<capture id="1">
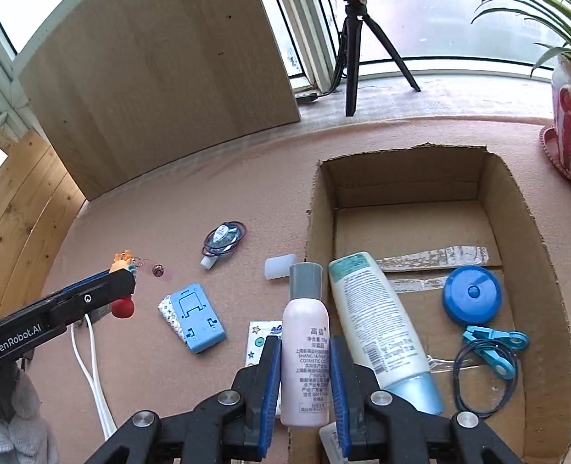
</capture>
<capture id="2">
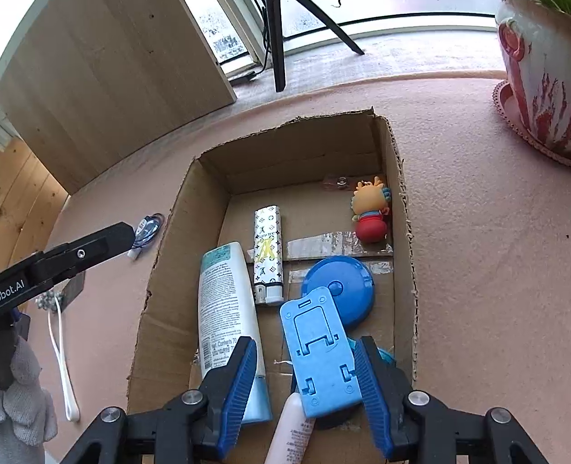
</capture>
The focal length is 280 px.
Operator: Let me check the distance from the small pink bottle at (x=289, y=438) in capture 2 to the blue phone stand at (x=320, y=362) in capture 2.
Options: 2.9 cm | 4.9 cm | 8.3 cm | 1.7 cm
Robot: 4.9 cm
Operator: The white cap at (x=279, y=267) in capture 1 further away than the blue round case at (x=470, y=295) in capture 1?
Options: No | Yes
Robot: Yes
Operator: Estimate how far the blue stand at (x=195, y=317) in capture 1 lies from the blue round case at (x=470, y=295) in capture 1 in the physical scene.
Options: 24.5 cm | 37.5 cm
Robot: 24.5 cm
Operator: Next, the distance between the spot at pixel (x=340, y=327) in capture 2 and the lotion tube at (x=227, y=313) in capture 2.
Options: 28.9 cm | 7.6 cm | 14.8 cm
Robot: 7.6 cm
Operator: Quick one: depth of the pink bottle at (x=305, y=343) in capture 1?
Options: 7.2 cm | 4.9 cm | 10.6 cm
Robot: 10.6 cm
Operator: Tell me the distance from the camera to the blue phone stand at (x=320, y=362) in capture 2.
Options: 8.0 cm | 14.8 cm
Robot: 14.8 cm
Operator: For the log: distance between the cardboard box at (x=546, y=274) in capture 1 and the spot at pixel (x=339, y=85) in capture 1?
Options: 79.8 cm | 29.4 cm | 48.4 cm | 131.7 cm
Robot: 48.4 cm
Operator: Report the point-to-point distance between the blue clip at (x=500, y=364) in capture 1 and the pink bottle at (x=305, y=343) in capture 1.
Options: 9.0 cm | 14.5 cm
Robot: 14.5 cm
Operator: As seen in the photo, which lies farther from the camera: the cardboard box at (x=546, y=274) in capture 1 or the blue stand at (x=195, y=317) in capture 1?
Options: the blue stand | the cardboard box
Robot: the blue stand
